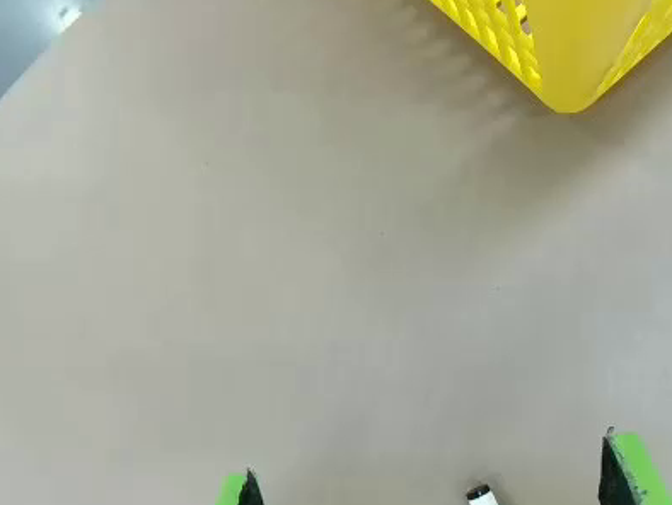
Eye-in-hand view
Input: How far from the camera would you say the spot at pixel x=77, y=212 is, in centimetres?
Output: Somewhere near 30.1 centimetres.
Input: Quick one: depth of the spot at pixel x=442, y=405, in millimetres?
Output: Around 237 millimetres.
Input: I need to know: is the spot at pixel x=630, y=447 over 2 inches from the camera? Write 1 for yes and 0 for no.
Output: 1
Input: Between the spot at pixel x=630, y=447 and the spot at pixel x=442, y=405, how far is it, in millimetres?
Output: It's about 120 millimetres.
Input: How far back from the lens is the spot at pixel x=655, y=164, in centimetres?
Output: Approximately 22.8 centimetres.
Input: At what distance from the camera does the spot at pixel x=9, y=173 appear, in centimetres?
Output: Estimated at 32.0 centimetres.
